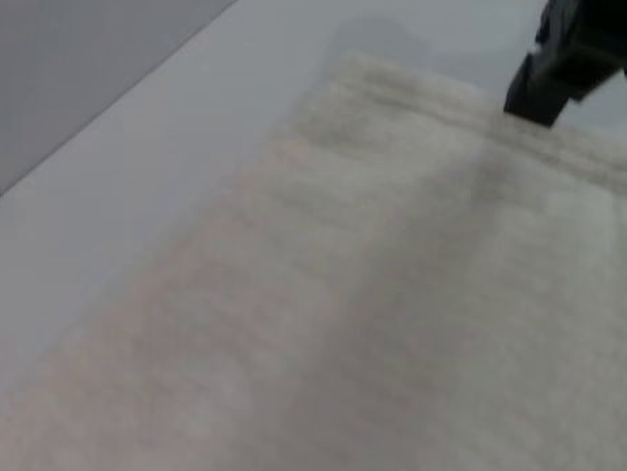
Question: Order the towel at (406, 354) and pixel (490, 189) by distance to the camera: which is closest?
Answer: the towel at (406, 354)

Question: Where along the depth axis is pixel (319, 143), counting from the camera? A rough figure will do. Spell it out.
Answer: thirty-seven centimetres

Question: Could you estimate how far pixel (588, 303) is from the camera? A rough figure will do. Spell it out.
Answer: twenty-nine centimetres

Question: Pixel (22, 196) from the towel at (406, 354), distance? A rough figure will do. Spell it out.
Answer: twenty centimetres

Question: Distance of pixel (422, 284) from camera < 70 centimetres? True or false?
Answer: true

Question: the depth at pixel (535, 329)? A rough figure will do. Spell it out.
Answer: twenty-nine centimetres

